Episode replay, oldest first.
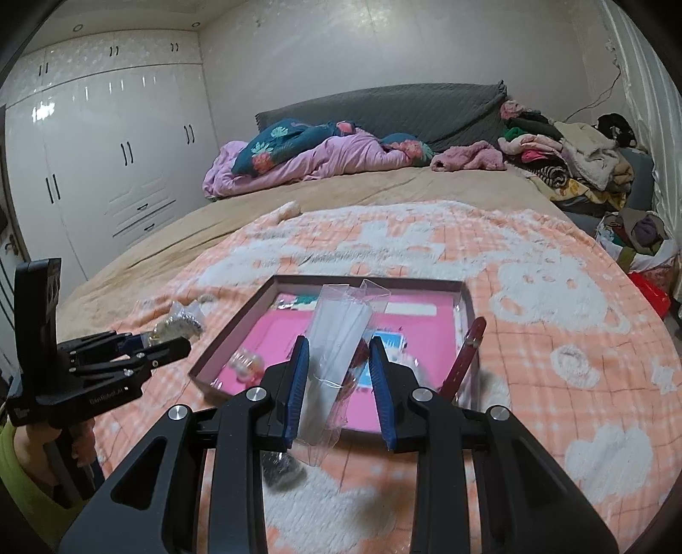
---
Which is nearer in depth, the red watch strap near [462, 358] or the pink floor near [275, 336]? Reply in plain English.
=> The red watch strap is closest.
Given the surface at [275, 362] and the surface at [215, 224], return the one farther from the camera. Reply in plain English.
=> The more distant is the surface at [215, 224].
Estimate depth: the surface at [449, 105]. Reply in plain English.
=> Maybe 58.8 in.
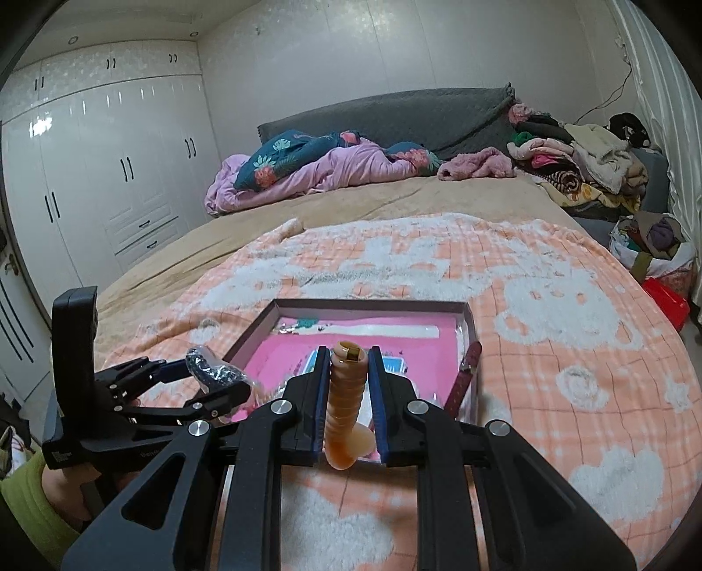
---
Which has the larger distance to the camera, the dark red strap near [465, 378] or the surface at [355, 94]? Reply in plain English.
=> the surface at [355, 94]
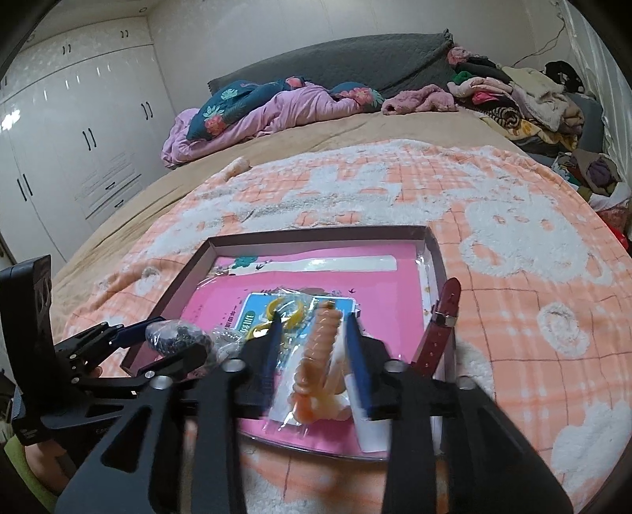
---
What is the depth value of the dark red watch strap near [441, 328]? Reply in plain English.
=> Looks like 5.1 in.
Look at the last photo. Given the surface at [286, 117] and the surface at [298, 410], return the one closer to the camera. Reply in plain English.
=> The surface at [298, 410] is nearer the lens.
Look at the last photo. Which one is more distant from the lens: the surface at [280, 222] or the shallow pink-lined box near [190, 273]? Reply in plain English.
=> That's the surface at [280, 222].
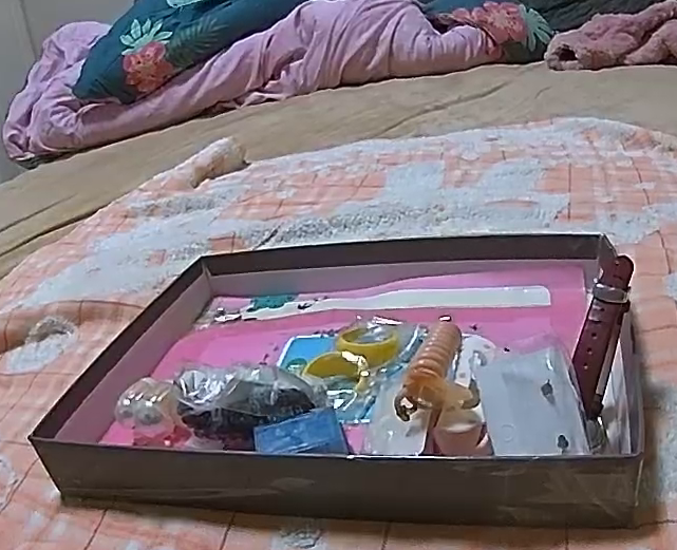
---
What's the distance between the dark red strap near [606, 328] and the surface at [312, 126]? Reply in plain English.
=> The distance is about 38.2 in.
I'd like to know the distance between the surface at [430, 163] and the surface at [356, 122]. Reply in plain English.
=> My estimate is 15.7 in.
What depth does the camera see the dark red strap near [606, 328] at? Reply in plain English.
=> About 10.7 in.
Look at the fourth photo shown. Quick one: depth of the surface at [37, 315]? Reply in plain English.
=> The depth is 20.7 in.
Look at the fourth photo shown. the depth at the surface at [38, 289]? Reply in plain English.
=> The depth is 26.0 in.
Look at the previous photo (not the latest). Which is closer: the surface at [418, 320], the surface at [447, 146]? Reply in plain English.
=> The surface at [418, 320], I think.
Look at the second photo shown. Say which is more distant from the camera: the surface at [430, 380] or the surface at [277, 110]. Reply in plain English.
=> The surface at [277, 110], it's more distant.
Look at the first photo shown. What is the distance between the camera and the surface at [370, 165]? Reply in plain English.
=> Depth: 54.1 in.
